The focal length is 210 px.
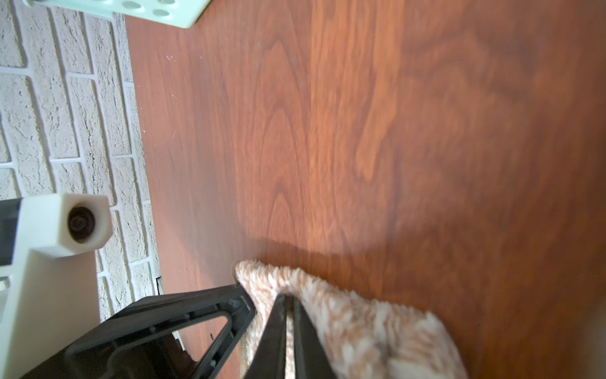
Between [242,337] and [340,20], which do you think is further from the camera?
[242,337]

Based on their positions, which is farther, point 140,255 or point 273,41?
point 140,255

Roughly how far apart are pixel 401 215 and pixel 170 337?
145mm

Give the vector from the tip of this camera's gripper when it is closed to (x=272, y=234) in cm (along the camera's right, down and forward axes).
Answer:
(-1.3, -2.6, 2.3)

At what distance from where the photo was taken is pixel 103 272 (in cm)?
51.1

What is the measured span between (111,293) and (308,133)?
0.693 m

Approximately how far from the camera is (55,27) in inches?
16.25

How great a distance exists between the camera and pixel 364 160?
70mm

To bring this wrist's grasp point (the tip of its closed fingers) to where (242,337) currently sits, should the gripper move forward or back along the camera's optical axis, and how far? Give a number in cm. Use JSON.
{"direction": "forward", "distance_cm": 3.2}

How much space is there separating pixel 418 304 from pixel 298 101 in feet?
0.259

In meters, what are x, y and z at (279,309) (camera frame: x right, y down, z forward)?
(-0.006, 0.044, 0.082)

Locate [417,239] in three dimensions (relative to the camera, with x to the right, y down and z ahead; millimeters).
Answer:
(35, 14, 60)

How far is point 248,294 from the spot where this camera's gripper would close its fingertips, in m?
0.038

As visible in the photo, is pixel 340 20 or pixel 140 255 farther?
pixel 140 255

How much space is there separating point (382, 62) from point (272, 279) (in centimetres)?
9.3

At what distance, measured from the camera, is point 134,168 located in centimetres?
52.4

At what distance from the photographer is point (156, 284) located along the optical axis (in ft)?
1.949

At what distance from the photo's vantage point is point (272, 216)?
4.55 inches

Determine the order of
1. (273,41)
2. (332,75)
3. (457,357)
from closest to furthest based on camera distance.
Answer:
(457,357) → (332,75) → (273,41)

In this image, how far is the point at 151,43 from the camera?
0.283 meters

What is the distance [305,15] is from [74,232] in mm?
159

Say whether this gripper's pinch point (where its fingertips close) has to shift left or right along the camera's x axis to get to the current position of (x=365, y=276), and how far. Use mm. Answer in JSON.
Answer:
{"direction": "right", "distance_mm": 24}

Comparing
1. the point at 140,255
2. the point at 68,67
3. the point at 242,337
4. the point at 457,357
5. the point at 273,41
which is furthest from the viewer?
the point at 140,255

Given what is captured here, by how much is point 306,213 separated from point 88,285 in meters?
0.142

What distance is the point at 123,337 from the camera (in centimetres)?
10.3

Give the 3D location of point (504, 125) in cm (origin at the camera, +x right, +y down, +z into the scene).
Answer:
(4.4, -1.2, 4.4)

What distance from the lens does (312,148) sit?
0.086 m
